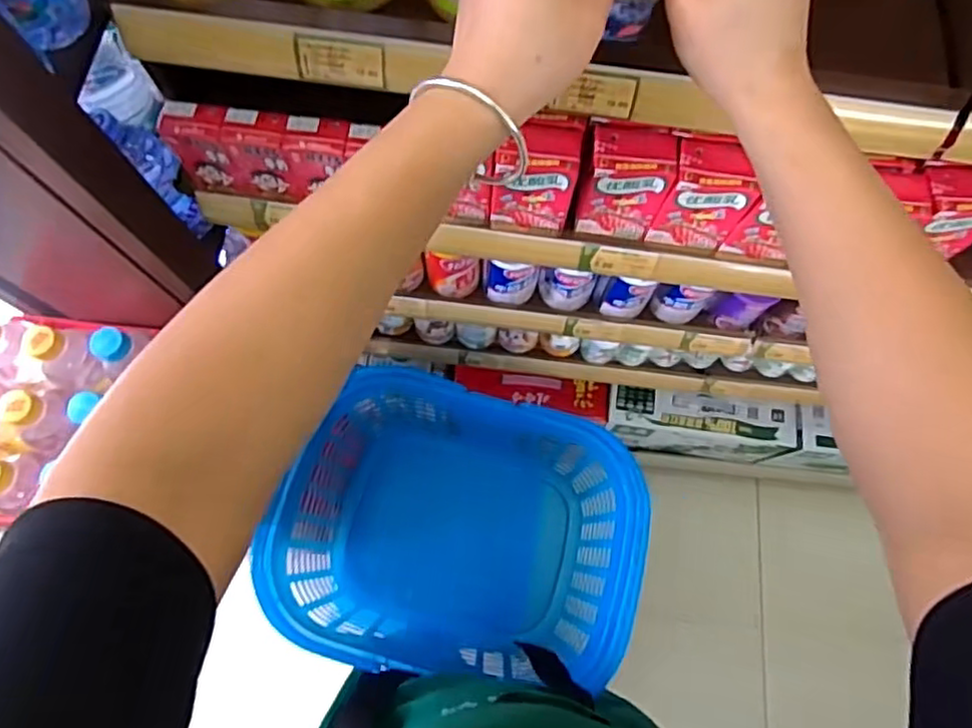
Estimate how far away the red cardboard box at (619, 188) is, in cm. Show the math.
Endpoints: (640, 126), (615, 239)
Actual size ≈ 9.9 cm
Apparent size = √((640 - 615)² + (239 - 126)²) = 116 px
Focal length ≈ 660 px
Depth = focal length · actual size / apparent size = 660 · 9.9 / 116 = 56.3 cm
